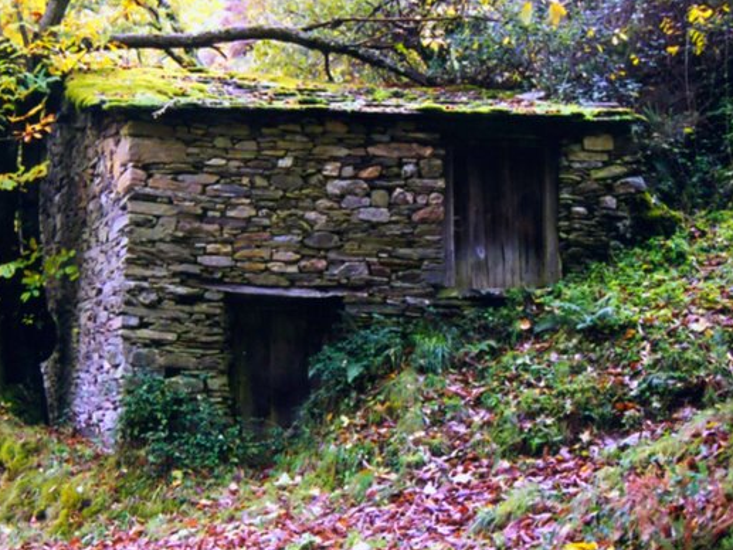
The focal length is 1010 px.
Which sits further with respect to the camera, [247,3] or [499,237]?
[247,3]

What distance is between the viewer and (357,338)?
11356 mm

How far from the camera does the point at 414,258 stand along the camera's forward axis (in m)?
11.9

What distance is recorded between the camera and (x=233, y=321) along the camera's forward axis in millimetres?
11751

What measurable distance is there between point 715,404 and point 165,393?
218 inches

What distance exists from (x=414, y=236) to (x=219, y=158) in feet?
8.02

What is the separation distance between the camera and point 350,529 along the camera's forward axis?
8.10 meters

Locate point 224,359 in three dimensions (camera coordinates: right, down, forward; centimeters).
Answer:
(-161, 96, 1134)

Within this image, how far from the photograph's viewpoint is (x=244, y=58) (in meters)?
22.7

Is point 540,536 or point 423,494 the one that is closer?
point 540,536

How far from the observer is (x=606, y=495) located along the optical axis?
21.6ft

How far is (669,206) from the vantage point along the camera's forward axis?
1312cm

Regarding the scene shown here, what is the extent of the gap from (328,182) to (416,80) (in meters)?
3.27

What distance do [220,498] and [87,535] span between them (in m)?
1.35

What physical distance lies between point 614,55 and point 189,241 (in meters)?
6.60

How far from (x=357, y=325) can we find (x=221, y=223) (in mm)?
1939

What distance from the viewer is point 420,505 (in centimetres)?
819

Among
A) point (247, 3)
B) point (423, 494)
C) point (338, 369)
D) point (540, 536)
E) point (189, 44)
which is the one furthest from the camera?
point (247, 3)

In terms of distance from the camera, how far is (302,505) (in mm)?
9075

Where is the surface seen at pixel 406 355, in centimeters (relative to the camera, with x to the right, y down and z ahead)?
(42, 87, 1106)

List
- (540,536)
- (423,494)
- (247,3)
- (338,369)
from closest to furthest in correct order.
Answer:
(540,536)
(423,494)
(338,369)
(247,3)

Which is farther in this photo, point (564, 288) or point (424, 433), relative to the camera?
point (564, 288)

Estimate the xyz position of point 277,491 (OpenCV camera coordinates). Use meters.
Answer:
(-0.87, 2.10, 9.74)
